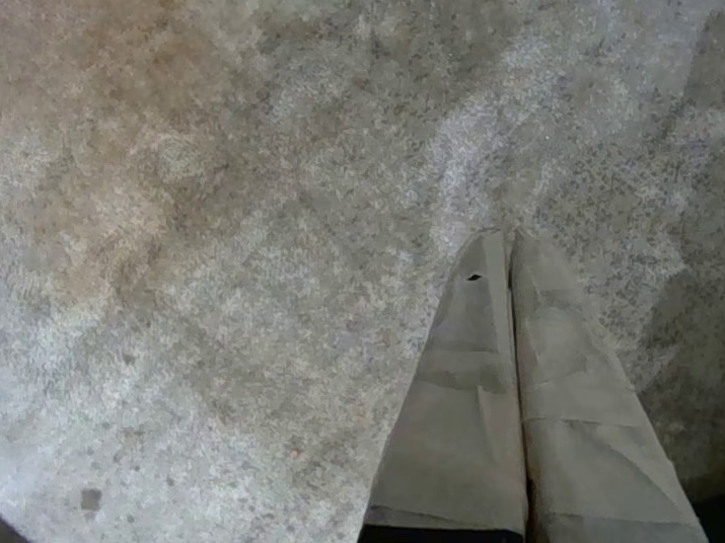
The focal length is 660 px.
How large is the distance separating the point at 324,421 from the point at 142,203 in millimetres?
221

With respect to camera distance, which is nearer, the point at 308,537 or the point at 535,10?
the point at 535,10

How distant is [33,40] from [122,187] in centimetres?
12.1

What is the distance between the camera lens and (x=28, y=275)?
0.554 meters

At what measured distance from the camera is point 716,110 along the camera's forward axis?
44.2 cm

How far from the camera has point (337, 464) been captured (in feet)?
1.786

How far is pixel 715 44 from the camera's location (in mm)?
433

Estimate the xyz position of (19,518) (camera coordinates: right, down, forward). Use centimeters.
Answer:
(-29.5, 21.6, 60.5)

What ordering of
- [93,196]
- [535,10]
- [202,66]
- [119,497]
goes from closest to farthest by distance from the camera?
1. [535,10]
2. [202,66]
3. [93,196]
4. [119,497]

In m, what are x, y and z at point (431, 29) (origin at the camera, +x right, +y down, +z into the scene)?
(0.049, -0.170, 0.464)

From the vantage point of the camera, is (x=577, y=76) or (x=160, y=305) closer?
(x=577, y=76)

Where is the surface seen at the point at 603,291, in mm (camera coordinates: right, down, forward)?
(183, 15, 480)

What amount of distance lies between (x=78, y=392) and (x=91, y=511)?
109mm

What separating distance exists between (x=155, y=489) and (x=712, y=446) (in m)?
0.462

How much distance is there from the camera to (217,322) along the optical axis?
1.756 feet

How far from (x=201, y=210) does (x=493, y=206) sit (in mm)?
221

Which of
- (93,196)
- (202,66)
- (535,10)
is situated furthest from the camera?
(93,196)

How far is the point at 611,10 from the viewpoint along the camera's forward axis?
44.1 centimetres

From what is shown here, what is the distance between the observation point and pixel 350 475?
544mm

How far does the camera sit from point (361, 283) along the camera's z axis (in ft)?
1.672

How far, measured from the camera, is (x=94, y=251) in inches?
21.27

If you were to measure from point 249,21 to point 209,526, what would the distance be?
0.410 m

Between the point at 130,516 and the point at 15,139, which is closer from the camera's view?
the point at 15,139
